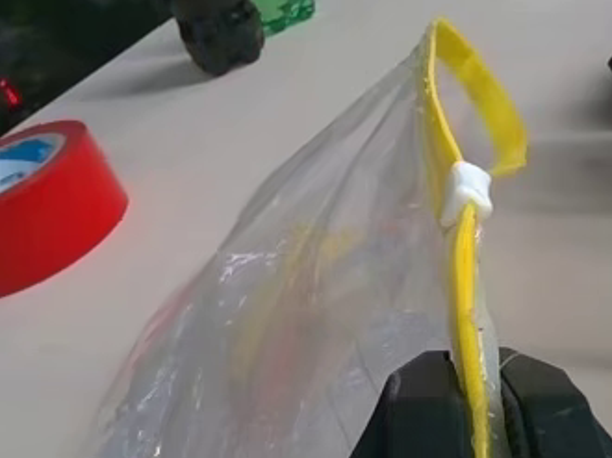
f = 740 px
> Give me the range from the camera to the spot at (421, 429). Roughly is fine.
7 centimetres.
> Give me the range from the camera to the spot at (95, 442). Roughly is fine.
24 centimetres.
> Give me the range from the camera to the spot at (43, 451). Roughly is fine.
25 centimetres.
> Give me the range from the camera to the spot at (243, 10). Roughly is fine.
54 centimetres.
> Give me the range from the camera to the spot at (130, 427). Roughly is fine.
24 centimetres.
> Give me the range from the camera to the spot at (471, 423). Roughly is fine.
7 centimetres.
